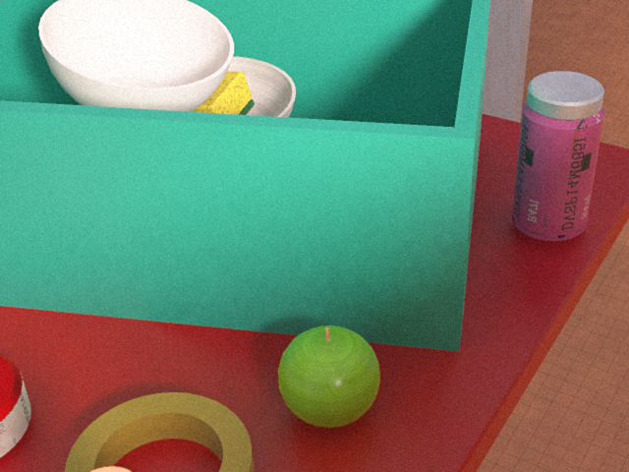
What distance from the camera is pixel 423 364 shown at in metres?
0.64

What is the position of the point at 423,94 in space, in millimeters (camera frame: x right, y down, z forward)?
(100, -130, 860)

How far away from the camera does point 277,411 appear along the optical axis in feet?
2.01

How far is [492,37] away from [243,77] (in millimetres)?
1299

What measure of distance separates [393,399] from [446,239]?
11.2 centimetres

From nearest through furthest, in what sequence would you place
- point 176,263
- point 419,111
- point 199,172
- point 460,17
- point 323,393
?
point 323,393, point 199,172, point 176,263, point 460,17, point 419,111

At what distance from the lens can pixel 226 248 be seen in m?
0.64

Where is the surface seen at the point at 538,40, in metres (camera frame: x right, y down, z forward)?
(0.628, -0.548, 2.620)

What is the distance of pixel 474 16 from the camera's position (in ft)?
2.29

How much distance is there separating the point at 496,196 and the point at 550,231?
0.270 feet

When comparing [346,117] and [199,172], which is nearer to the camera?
[199,172]

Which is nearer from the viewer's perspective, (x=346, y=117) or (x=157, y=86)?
(x=157, y=86)

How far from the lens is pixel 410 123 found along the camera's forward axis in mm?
880

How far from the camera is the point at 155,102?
2.177 feet

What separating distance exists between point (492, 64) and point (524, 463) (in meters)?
0.91

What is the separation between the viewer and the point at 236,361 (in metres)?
0.65

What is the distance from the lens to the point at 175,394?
59.4 cm

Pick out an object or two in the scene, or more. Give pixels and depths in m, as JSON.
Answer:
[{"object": "bowl", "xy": [136, 52], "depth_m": 0.767}]
